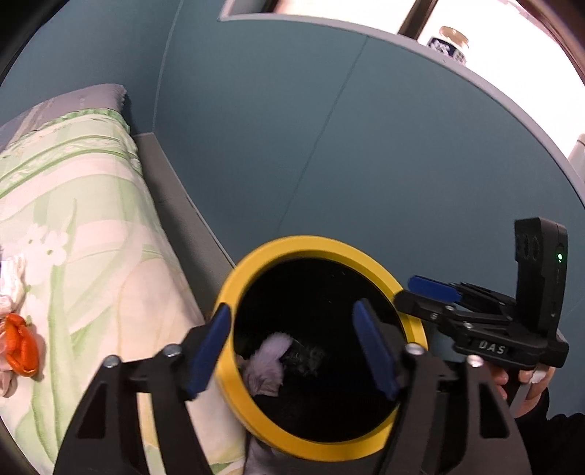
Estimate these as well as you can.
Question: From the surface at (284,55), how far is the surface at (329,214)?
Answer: approximately 41.0 centimetres

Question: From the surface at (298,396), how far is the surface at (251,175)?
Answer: approximately 56.9 centimetres

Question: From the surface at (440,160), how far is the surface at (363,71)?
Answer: approximately 21.0 centimetres

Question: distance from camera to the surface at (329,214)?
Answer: approximately 47.6 centimetres

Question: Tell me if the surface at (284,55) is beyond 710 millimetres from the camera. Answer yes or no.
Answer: no

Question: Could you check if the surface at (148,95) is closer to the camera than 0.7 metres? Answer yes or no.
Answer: no

